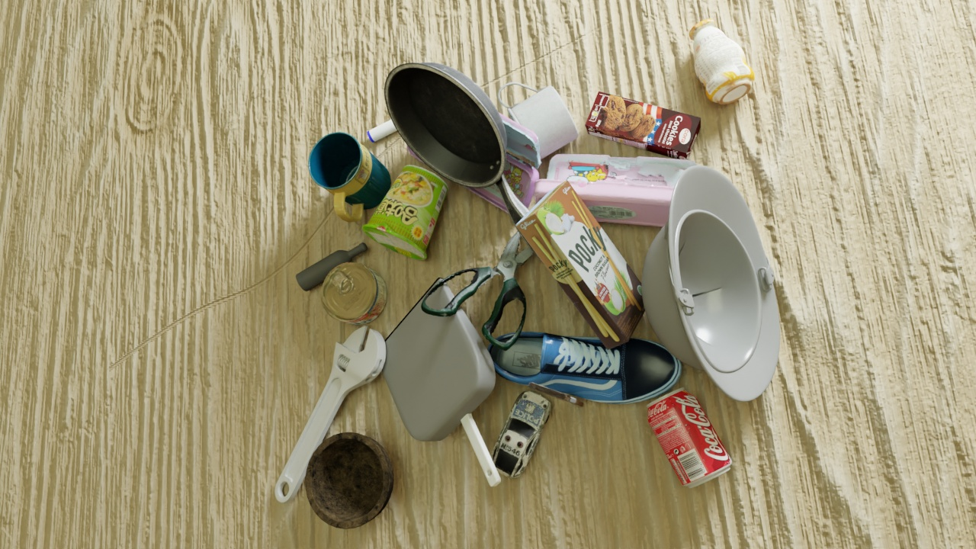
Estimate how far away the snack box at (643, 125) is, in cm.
93.7
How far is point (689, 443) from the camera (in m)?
0.793
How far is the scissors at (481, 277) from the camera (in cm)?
91.2
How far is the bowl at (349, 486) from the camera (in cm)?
93.5
